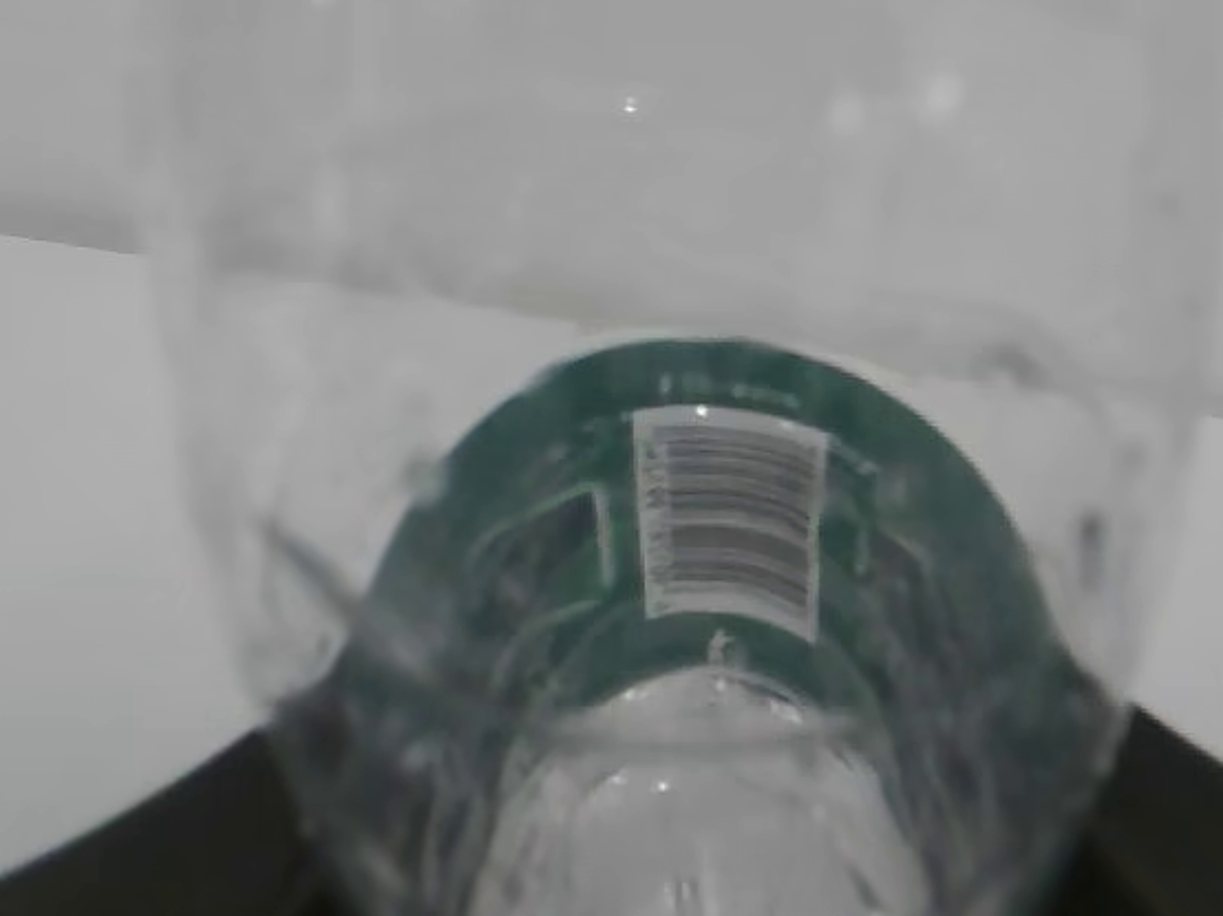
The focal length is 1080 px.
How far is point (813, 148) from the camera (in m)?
0.37
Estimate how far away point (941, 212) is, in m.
0.37
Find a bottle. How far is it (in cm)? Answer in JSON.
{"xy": [683, 254], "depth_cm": 38.8}
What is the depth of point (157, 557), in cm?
28.7
